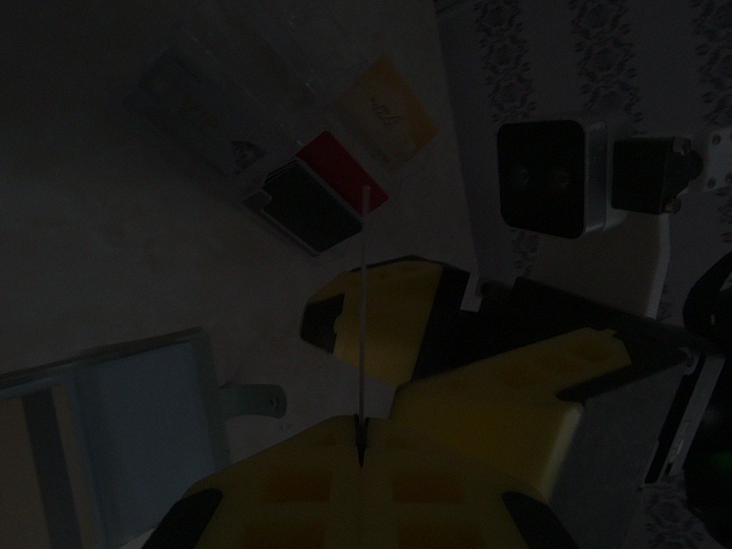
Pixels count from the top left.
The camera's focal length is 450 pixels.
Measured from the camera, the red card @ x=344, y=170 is 13.5in away.
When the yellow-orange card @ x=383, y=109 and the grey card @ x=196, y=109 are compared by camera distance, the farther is the yellow-orange card.
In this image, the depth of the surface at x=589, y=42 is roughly 24.5in.
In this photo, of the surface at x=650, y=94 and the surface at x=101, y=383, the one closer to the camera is the surface at x=101, y=383.
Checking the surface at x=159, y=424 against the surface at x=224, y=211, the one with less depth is the surface at x=159, y=424.
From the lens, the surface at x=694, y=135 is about 5.6in away.
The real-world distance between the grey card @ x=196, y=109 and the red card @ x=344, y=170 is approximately 4.5in.
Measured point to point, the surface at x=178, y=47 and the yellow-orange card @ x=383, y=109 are 6.0in apart.
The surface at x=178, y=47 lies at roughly 9.8in from the camera.
